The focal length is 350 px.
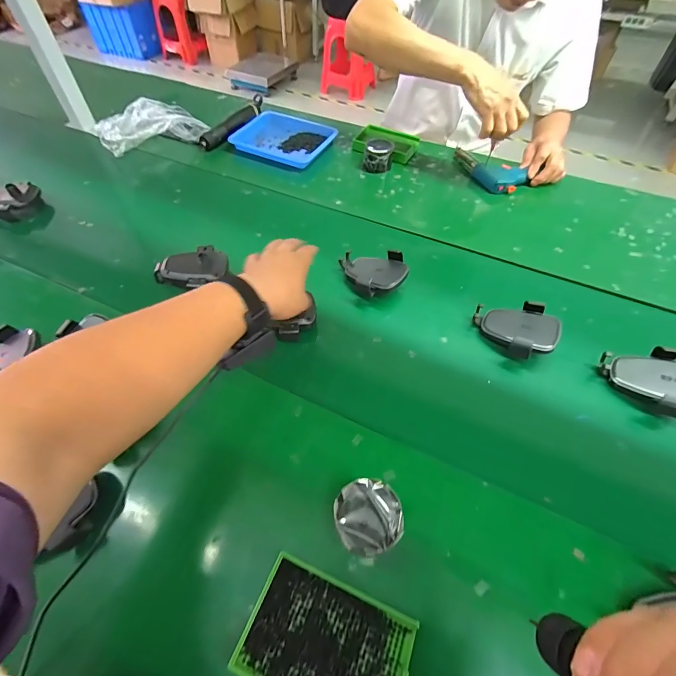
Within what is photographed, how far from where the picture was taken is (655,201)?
28.74 inches

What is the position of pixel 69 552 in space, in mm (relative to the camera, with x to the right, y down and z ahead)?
(-261, 209, 342)

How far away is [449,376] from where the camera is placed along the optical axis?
495 mm

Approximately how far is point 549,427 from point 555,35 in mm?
869

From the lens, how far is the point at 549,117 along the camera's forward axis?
3.054 feet

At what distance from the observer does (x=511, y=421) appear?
469 mm

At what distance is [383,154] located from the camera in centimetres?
76.9

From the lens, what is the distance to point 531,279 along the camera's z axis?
0.61 metres

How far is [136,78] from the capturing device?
951 mm

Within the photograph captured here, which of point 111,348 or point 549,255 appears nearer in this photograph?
point 111,348

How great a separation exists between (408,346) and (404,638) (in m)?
0.33

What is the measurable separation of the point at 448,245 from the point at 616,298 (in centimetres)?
28.8

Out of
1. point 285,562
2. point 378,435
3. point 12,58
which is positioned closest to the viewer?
point 285,562

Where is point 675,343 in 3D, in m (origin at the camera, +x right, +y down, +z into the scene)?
(0.494, 0.009, 0.515)

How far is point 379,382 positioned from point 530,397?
0.683ft

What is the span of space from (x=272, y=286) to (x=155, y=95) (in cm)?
98.1

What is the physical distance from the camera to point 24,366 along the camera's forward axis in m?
0.23

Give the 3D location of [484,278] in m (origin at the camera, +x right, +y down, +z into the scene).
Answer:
(0.255, -0.103, 0.613)

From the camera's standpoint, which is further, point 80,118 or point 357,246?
point 80,118

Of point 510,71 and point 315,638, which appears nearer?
point 315,638

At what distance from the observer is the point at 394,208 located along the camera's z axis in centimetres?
72.3

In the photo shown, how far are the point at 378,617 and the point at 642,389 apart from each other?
0.43 m

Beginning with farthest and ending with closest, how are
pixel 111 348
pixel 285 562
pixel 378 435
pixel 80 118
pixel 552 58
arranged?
pixel 80 118, pixel 552 58, pixel 378 435, pixel 285 562, pixel 111 348
